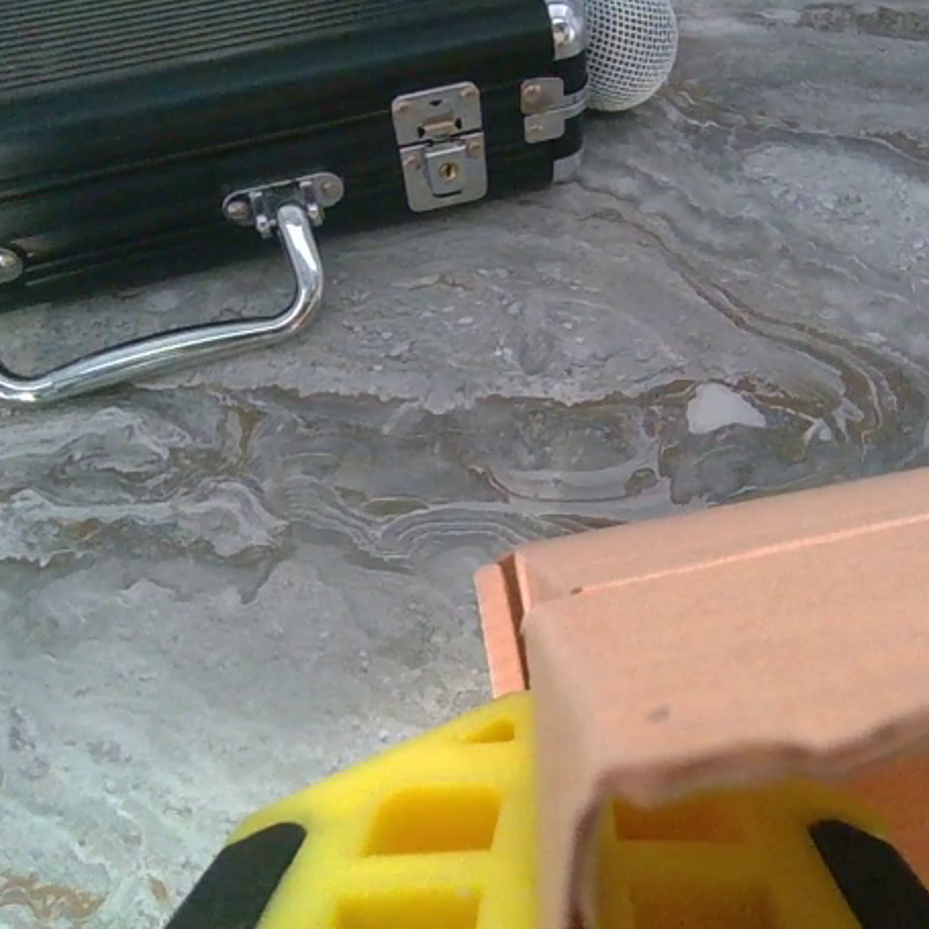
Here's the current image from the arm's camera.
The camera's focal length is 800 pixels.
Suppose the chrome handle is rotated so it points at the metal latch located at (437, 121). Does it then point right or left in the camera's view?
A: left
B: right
B: right
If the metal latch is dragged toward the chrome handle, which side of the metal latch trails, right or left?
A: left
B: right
B: right
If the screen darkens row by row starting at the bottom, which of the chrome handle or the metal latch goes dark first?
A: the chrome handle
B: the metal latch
A: the chrome handle
